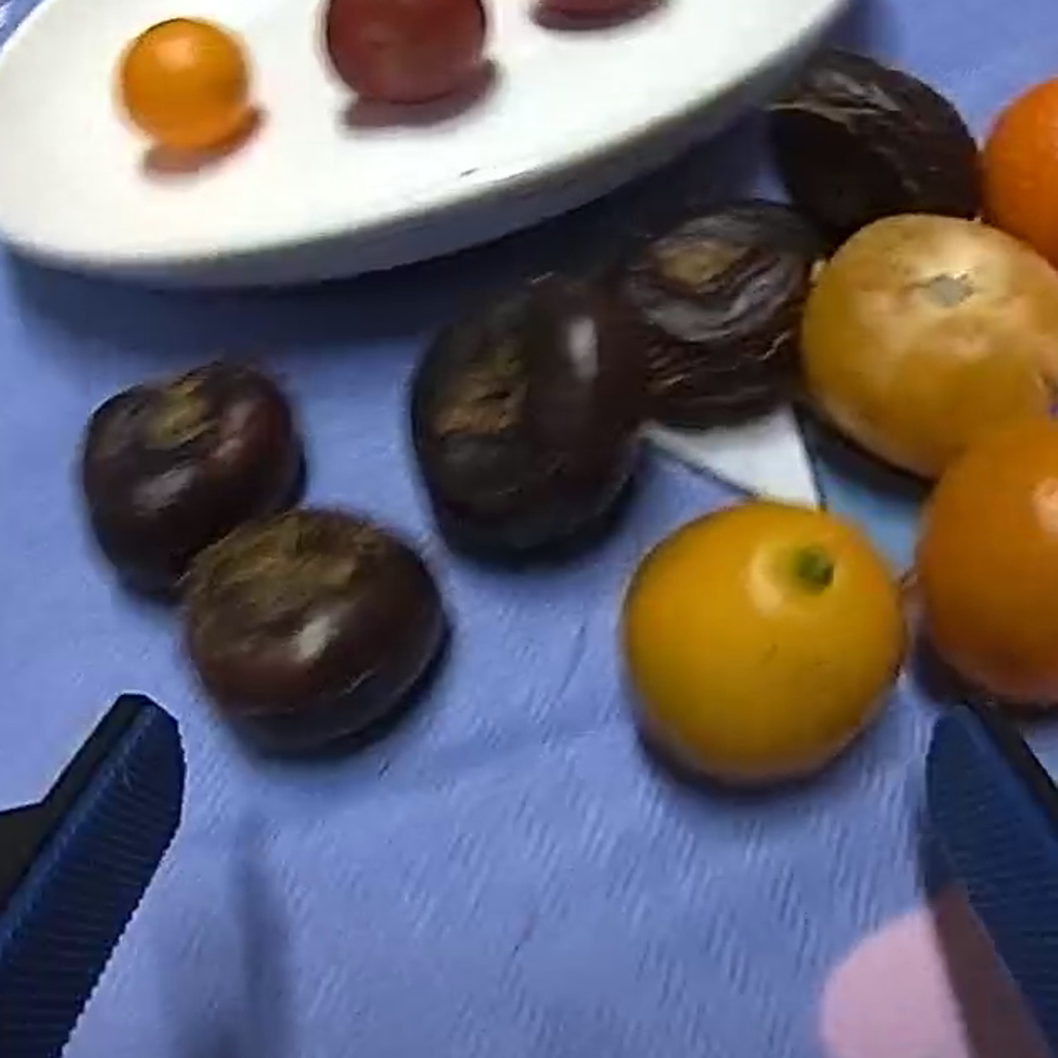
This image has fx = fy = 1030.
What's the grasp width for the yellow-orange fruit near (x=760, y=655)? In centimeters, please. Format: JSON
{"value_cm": 3.5}

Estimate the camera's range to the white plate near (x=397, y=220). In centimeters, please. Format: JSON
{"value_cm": 17.1}

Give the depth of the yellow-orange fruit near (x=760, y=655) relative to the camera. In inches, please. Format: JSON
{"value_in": 4.4}

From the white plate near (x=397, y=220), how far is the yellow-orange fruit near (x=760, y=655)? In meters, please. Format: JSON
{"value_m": 0.099}

